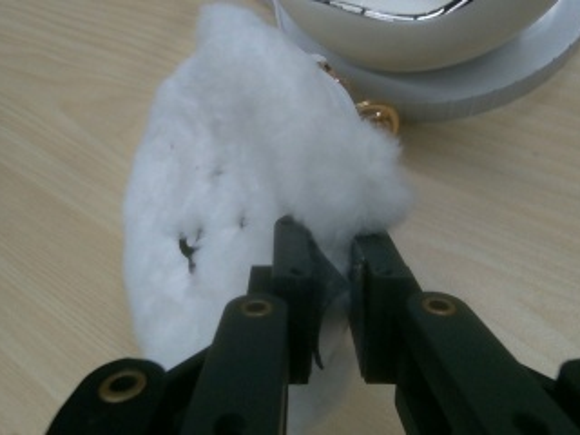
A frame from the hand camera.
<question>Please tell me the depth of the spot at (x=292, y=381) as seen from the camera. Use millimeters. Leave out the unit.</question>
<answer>79</answer>
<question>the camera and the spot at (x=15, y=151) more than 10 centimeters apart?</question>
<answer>yes</answer>
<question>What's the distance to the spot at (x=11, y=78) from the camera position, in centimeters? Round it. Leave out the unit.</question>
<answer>29</answer>
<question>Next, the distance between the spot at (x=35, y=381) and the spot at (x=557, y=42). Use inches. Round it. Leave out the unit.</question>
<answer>12</answer>
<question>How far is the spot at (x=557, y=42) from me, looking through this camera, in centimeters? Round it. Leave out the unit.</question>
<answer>18</answer>
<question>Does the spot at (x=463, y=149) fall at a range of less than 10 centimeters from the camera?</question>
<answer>no</answer>
